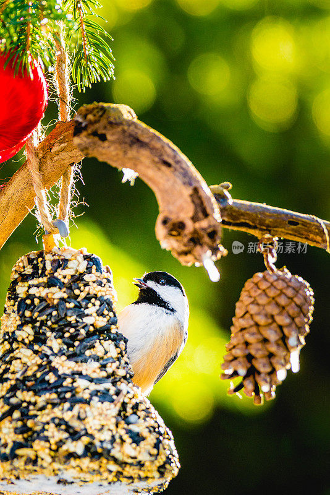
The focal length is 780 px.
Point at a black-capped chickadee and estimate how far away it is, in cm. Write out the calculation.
Location: (155, 327)
Opposite edges: (145, 394), (164, 271)
Apparent span = sqrt((164 - 145)^2 + (394 - 271)^2) = 124 px
Physical span: about 9.1 cm
Depth = focal length * physical span / apparent span = 780 * 9.1 / 124 = 57.2 cm
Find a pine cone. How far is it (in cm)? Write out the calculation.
Location: (268, 332)
Opposite edges: (247, 395), (288, 270)
Apparent span = sqrt((288 - 247)^2 + (395 - 270)^2) = 132 px
Physical span: about 7.9 cm
Depth = focal length * physical span / apparent span = 780 * 7.9 / 132 = 46.7 cm
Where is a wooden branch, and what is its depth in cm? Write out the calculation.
Location: (160, 174)
Opposite edges: (91, 104), (222, 253)
Apparent span = sqrt((222 - 91)^2 + (253 - 104)^2) = 198 px
Physical span: about 10.8 cm
Depth = focal length * physical span / apparent span = 780 * 10.8 / 198 = 42.5 cm
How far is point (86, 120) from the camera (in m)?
0.441
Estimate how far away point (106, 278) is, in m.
0.511
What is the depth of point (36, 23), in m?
0.470
